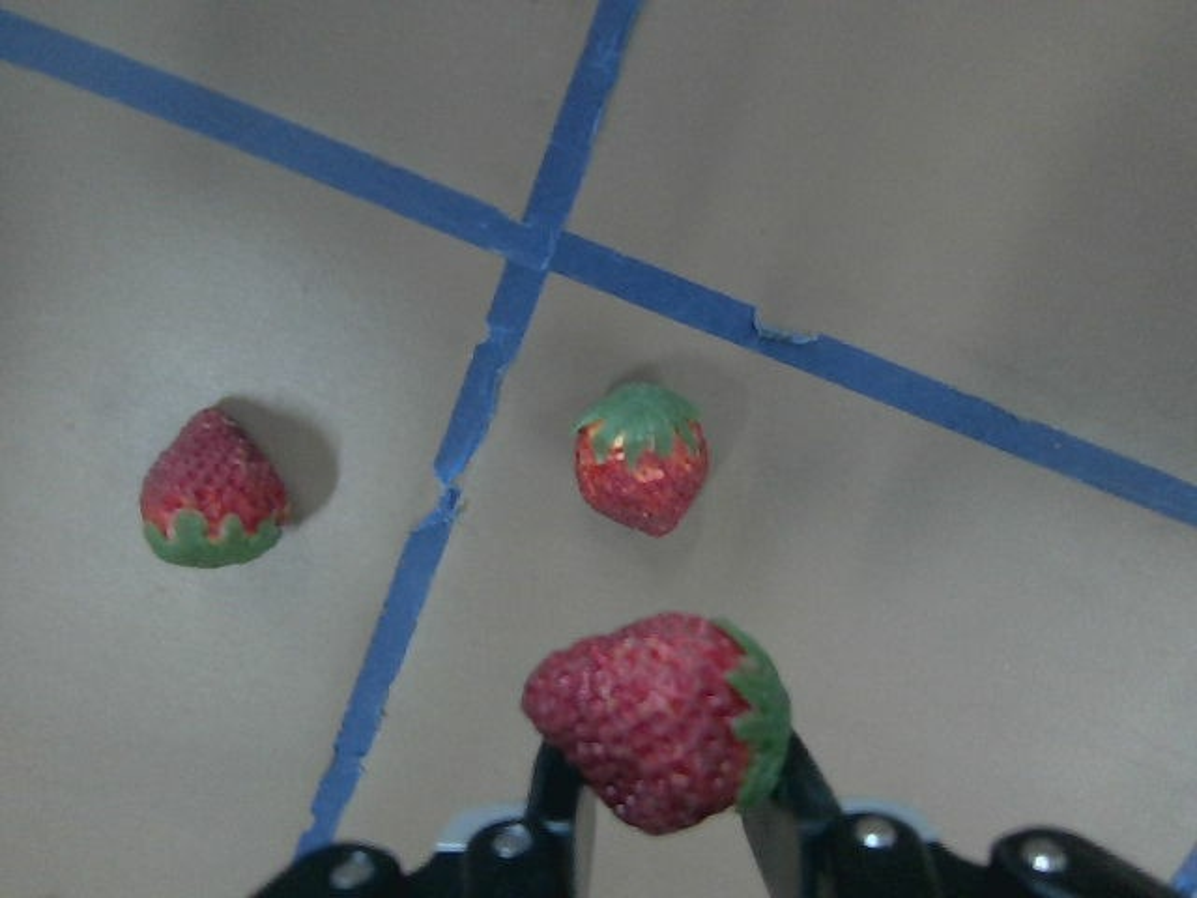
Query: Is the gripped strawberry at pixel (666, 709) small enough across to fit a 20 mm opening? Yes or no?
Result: No.
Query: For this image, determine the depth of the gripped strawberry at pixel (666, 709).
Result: 121 mm.
